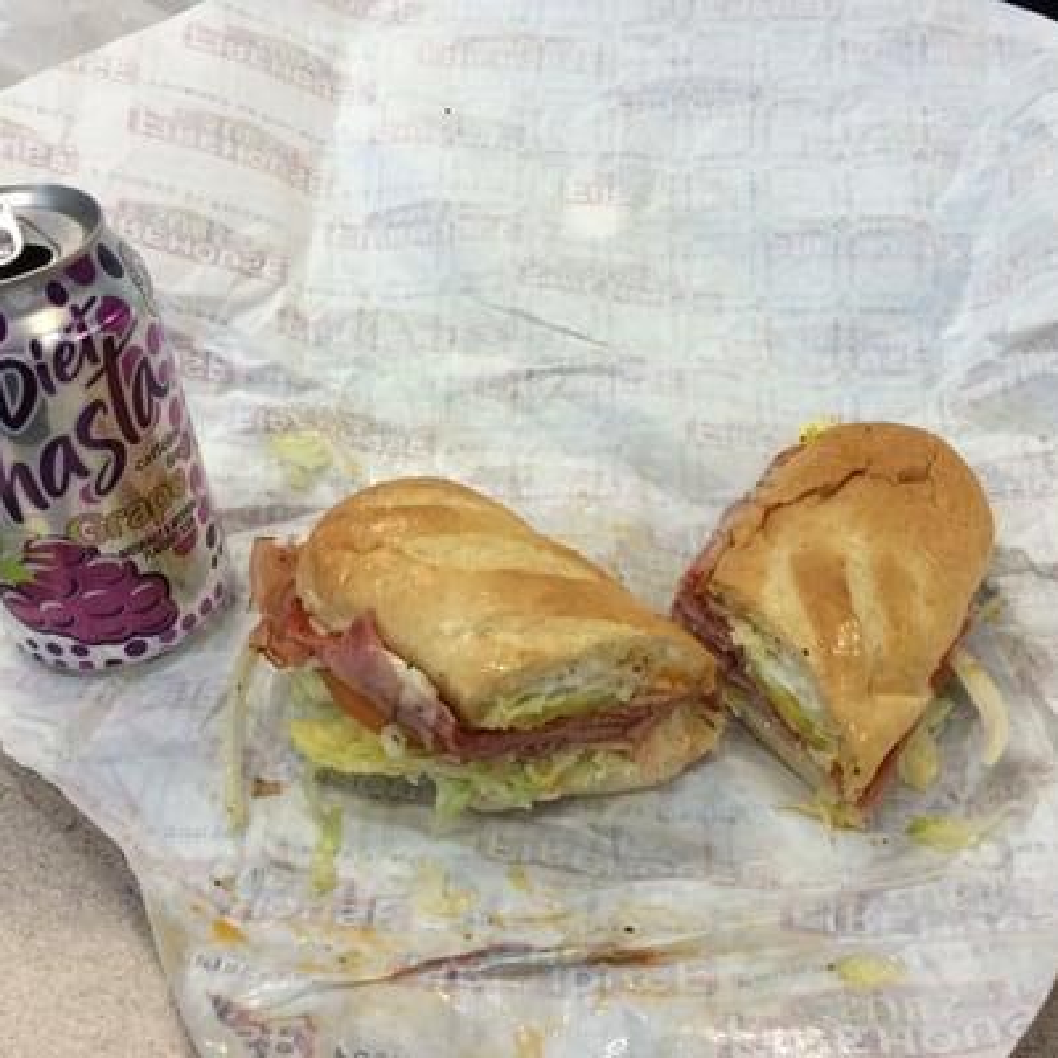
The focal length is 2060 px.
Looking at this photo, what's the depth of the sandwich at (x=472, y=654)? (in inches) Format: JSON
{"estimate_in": 20.0}
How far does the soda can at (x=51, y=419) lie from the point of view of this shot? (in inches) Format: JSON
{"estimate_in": 19.5}
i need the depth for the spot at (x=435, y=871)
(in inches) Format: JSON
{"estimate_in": 20.1}
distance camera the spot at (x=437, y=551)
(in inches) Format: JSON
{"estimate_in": 21.0}
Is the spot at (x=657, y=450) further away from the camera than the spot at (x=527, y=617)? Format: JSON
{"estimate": true}
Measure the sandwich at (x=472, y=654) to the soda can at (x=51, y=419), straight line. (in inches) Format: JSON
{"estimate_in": 4.6}
